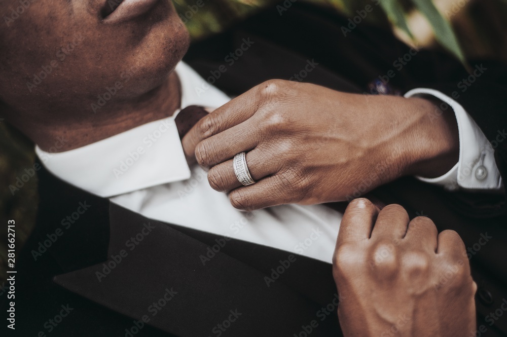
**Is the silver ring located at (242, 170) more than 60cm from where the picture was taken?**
no

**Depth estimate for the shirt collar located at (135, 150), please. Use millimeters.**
about 318mm

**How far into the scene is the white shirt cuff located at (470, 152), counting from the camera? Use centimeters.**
about 30.4cm

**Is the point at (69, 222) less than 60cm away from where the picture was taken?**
yes

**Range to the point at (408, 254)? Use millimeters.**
about 259mm

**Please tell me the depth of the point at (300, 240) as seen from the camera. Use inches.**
about 12.2in

